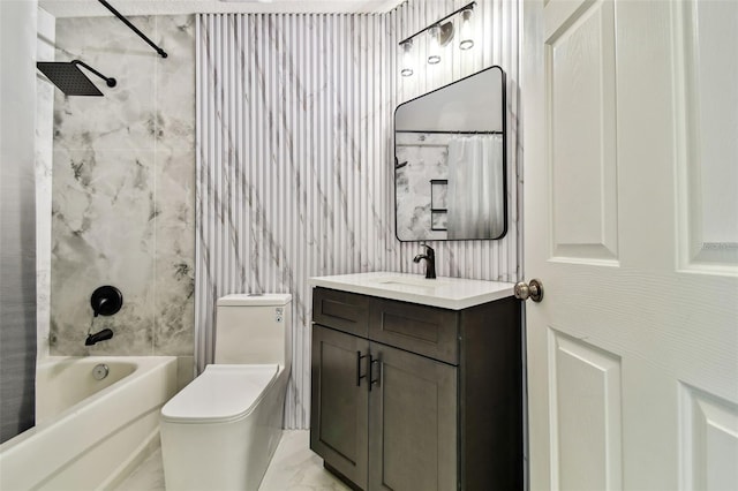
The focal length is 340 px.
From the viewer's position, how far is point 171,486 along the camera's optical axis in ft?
4.35

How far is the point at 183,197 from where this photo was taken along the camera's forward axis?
213 centimetres

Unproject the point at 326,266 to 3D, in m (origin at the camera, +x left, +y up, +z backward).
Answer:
(0.27, -0.13, -2.12)

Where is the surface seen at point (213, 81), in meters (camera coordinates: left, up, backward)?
(0.98, 1.04, -2.11)

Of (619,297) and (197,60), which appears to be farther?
(197,60)

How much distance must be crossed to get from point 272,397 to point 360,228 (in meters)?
1.07

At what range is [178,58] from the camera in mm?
2139

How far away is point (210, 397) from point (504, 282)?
1427 mm

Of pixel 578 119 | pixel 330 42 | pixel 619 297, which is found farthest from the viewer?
pixel 330 42

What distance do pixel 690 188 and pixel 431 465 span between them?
3.65 ft

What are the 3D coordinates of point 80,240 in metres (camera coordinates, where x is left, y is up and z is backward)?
(1.82, 0.03, -2.11)

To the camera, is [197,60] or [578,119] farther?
[197,60]

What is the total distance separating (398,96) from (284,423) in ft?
6.96

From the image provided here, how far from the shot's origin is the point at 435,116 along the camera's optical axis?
72.0 inches

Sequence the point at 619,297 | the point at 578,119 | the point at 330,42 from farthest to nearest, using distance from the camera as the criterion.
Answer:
the point at 330,42
the point at 578,119
the point at 619,297

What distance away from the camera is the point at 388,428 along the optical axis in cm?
134

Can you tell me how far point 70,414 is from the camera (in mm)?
1340

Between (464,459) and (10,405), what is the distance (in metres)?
1.42

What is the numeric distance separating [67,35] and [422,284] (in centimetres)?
269

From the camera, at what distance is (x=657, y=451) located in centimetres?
56

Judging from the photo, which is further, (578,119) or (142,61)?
(142,61)

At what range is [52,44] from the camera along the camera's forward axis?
2102 millimetres

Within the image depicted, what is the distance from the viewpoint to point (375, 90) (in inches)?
82.0
